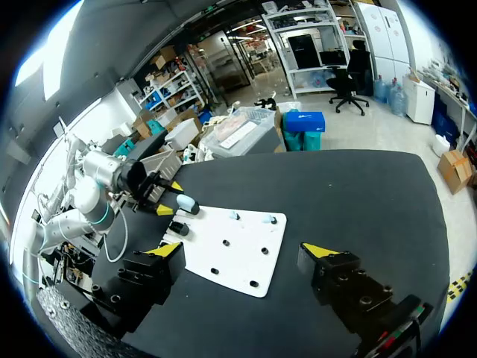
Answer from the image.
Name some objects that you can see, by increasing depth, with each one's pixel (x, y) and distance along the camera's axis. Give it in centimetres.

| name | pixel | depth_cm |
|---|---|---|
| white board | [238, 250] | 27.3 |
| gray plastic crate | [168, 162] | 55.9 |
| clear plastic bin | [264, 118] | 81.3 |
| cardboard box | [278, 117] | 113.9 |
| blue box | [293, 121] | 114.0 |
| cardboard box | [189, 113] | 268.7 |
| cardboard box | [140, 124] | 282.1 |

